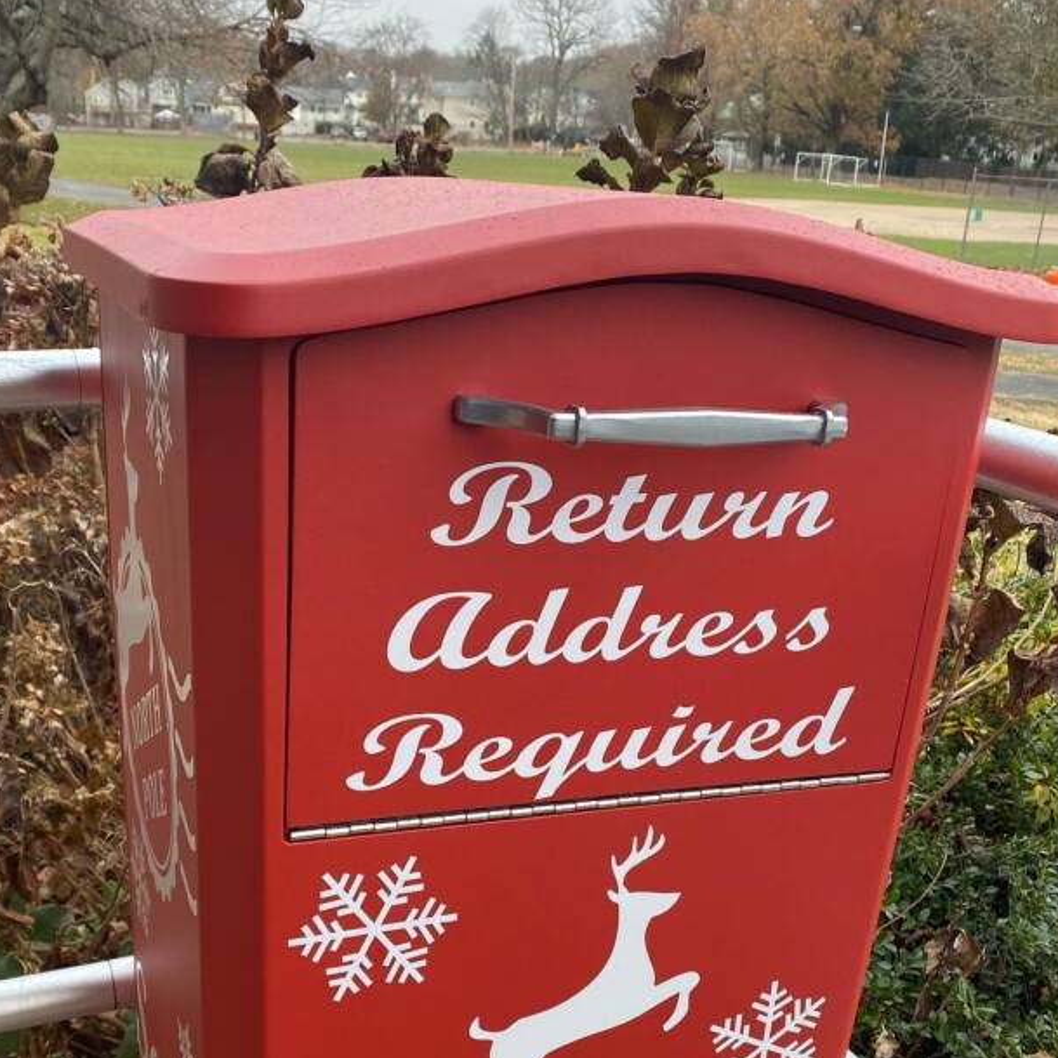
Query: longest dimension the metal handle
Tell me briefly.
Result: Judging from the image, the metal handle is about 18.9cm long.
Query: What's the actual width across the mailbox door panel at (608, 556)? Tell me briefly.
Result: The mailbox door panel at (608, 556) measures 36.0cm across.
